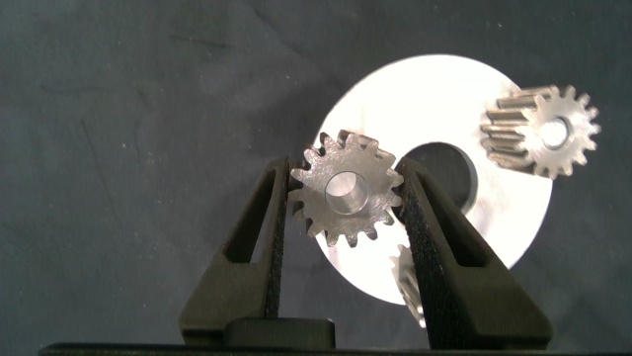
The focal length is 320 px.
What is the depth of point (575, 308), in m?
0.21
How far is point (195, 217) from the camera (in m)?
0.17
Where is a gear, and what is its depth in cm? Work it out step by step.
Position in the image: (346, 194)
Edges: (341, 234), (350, 133)
Size in pixels = √((350 − 341)² + (234 − 133)²) = 101 px
Real size ≈ 3.6 cm
Distance from the camera = focal length × real size ÷ size in pixels = 320 × 3.6 ÷ 101 = 11.4 cm
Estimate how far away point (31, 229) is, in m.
0.17
